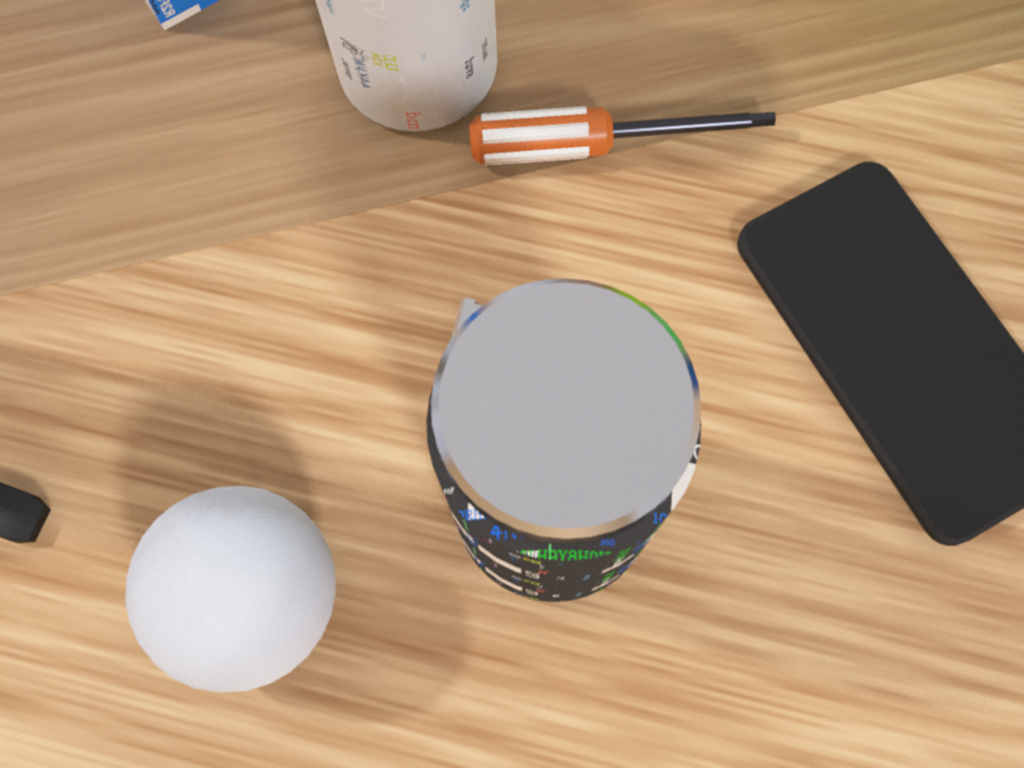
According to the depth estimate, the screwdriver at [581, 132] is 41.2 cm from the camera.
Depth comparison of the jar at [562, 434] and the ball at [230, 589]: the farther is the ball.
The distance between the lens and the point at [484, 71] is 41.7 cm.
